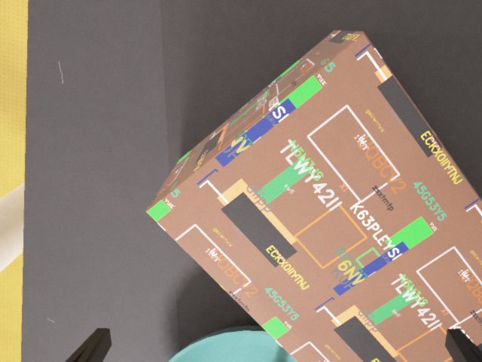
Q: In the wrist-mounted camera's frame, is an up or a down shift needed to point at the spot at [41, 14]? Tell me briefly.
A: The answer is up.
Q: By how much should the gripper move forward to bring its tips level with the box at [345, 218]? Tell me briefly.
A: Around 3.5 inches to go.
Q: Quick one: is the box leftward of the tool tip?
A: No
Q: The spot at [432, 234] left of the gripper?
A: No
